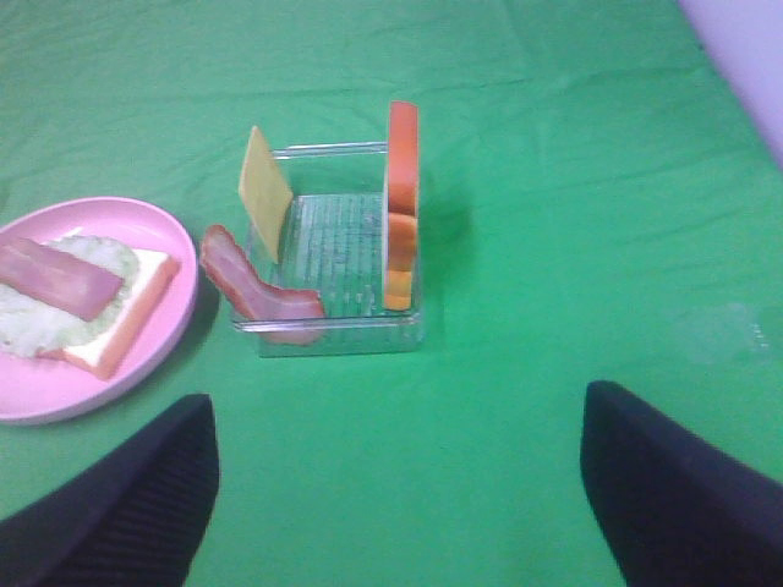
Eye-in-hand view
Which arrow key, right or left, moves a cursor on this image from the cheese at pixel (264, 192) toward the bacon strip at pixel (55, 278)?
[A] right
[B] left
[B] left
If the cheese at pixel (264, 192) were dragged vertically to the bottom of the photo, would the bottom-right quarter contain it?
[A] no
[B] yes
[A] no
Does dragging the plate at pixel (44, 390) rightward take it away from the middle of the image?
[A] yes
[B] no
[B] no
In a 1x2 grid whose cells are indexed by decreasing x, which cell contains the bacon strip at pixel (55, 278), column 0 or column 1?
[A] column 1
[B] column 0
[A] column 1
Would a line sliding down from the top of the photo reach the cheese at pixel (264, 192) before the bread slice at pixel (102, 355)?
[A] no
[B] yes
[B] yes
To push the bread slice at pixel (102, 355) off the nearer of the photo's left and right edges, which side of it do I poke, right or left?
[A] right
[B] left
[A] right
